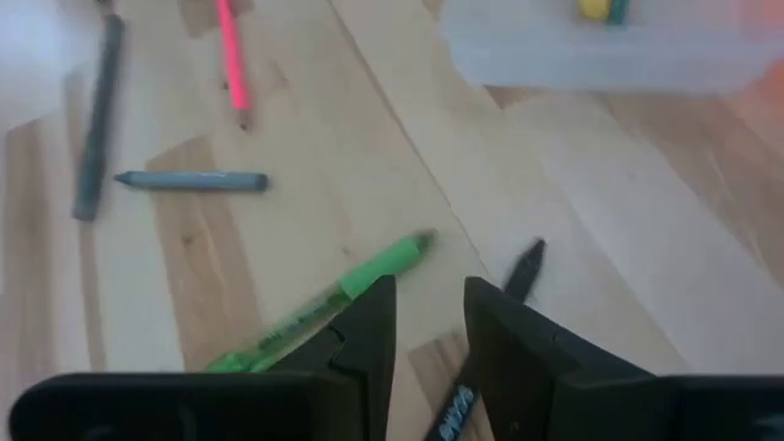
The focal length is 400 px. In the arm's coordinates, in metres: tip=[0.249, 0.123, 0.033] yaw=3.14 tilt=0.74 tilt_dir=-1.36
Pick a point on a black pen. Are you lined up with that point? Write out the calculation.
Black pen: pixel (524, 270)
Going straight down, the gripper lands at: (444, 315)
Error right in the picture ≈ 0.032 m
Error up in the picture ≈ 0.016 m
Picture right, in the arm's axes = (cos(yaw), sin(yaw)) = (cos(3.14), sin(3.14)) = (-1.000, 0.002)
Picture up, in the arm's axes = (-sin(yaw), cos(yaw)) = (-0.002, -1.000)
Move = error right * picture right + error up * picture up = 0.032 * (-1.000, 0.002) + 0.016 * (-0.002, -1.000) = (-0.032, -0.016) m
Goal = tip + move = (0.249, 0.123) + (-0.032, -0.016) = (0.217, 0.107) m
Distance to move = sqrt((-0.032)^2 + (-0.016)^2) = 0.036 m
Lined up (within 0.02 m)? 0.036 >= 0.02, so no
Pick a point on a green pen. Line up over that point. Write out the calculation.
Green pen: pixel (331, 300)
Going straight down, the gripper lands at: (444, 315)
Error right in the picture ≈ -0.047 m
Error up in the picture ≈ 0.006 m
Picture right, in the arm's axes = (cos(yaw), sin(yaw)) = (cos(3.14), sin(3.14)) = (-1.000, 0.002)
Picture up, in the arm's axes = (-sin(yaw), cos(yaw)) = (-0.002, -1.000)
Move = error right * picture right + error up * picture up = -0.047 * (-1.000, 0.002) + 0.006 * (-0.002, -1.000) = (0.047, -0.006) m
Goal = tip + move = (0.249, 0.123) + (0.047, -0.006) = (0.296, 0.117) m
Distance to move = sqrt(0.047^2 + (-0.006)^2) = 0.047 m
Already lined up (within 0.02 m)? 0.047 >= 0.02, so no
